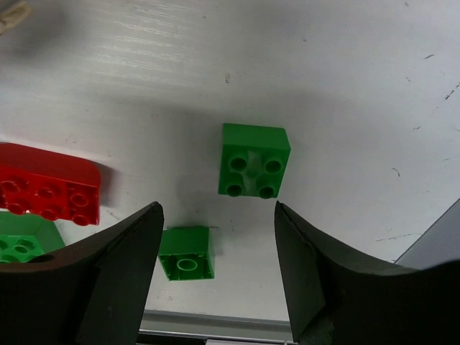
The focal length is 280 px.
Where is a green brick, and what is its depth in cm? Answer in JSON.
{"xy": [256, 151], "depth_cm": 12.7}
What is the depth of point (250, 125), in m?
0.14
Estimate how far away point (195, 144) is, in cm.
14.8
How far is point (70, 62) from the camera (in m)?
0.12
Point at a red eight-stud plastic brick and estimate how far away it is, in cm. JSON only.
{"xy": [54, 186], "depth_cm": 14.0}
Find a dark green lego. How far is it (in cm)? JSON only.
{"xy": [29, 236], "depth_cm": 16.7}
